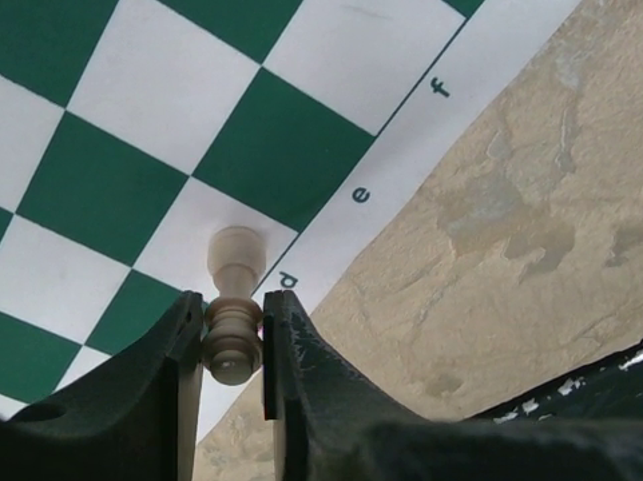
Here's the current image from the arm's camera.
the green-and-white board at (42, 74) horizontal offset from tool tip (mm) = left: 50
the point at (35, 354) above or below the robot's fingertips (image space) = below
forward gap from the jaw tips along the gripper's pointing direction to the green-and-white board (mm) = 39
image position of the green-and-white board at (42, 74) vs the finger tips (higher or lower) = higher
